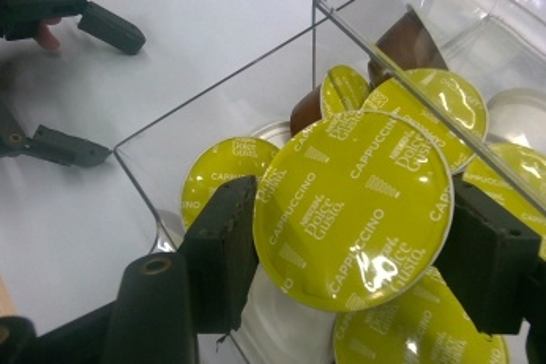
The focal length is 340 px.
Switching this landscape shot to portrait by rotating it 90 degrees to the left, is the yellow capsule lid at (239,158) above or below the yellow foil-lidded round coffee capsule at (354,207)?
below
Moving a pointer leftward across the image, is the yellow capsule lid reached after the yellow foil-lidded round coffee capsule at (354,207)?
yes
Suppose a cable pulls the yellow foil-lidded round coffee capsule at (354,207) and the yellow capsule lid toward the lens at the same speed. Does the yellow capsule lid arrive first?
no
